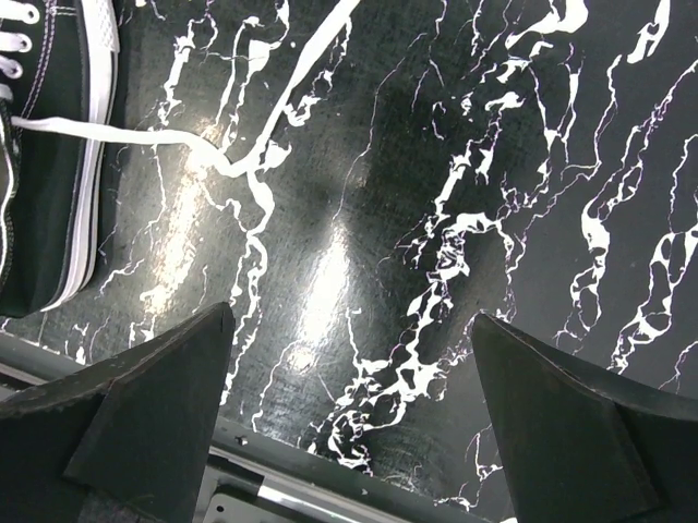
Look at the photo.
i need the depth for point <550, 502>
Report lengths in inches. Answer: About 3.6 in.
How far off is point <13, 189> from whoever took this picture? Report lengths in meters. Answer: About 0.235 m.
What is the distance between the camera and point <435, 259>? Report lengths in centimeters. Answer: About 28.9 cm.
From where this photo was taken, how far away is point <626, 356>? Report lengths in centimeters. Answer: About 29.6 cm.
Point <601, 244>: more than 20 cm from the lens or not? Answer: Yes.
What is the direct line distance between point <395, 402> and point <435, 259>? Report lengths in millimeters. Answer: About 111 mm.
